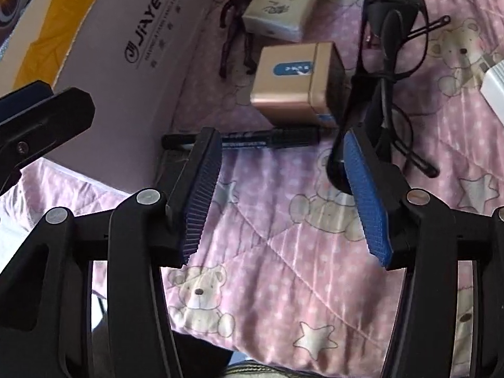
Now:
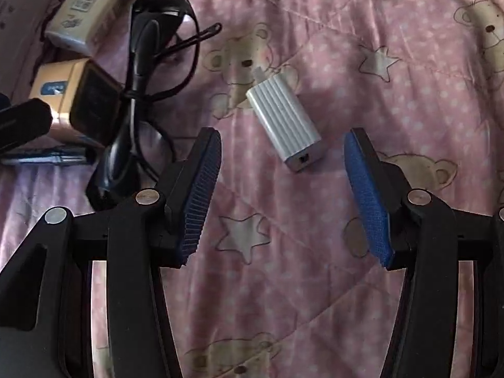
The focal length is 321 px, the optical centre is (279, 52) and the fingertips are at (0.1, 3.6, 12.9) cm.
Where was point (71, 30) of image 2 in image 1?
[279, 16]
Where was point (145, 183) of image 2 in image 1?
[395, 155]
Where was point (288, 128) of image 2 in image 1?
out of view
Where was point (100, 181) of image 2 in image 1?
[345, 157]
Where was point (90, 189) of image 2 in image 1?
[333, 166]
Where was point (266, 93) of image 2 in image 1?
[503, 73]
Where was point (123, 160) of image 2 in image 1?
[375, 135]
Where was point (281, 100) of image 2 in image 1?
out of view
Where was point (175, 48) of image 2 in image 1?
[411, 36]
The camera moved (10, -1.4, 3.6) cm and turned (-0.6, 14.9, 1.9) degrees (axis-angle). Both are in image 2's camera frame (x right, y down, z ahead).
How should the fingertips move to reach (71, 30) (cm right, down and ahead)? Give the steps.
Same point in image 1: (279, 16)
Lens distortion: too large to triangulate
Depth ≈ 22.3 cm
Right of the camera ≈ -17.0 cm
Down from the camera ≈ -1.8 cm
Offset = (right, down, depth) - fingertips = (-17.0, -1.8, 22.3) - (0.1, 3.6, 12.9) = (-17.1, -5.4, 9.4) cm
Between the fingers? no
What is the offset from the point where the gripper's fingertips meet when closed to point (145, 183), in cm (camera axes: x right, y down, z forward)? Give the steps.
Same point in image 1: (395, 155)
Lens distortion: too large to triangulate
Depth ≈ 16.1 cm
Right of the camera ≈ -7.6 cm
Down from the camera ≈ 7.5 cm
Offset = (right, down, depth) - fingertips = (-7.6, 7.5, 16.1) - (0.1, 3.6, 12.9) = (-7.7, 3.9, 3.2) cm
Between the fingers? no
